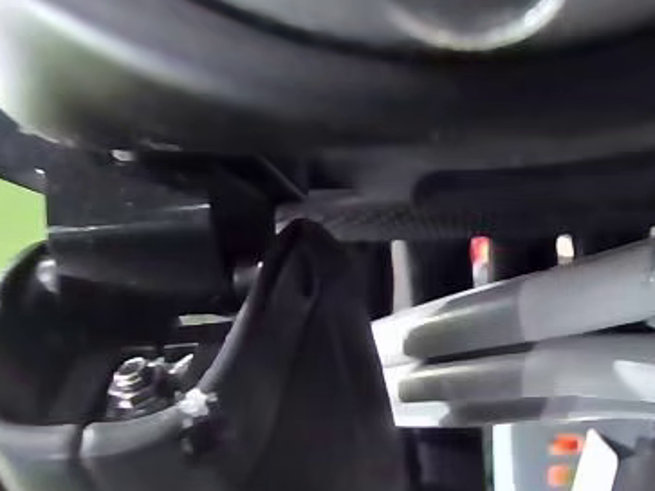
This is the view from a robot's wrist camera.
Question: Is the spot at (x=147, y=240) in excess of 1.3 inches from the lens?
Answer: Yep

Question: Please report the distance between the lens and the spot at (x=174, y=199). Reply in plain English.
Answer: The estimated depth of the spot at (x=174, y=199) from the camera is 0.058 meters.

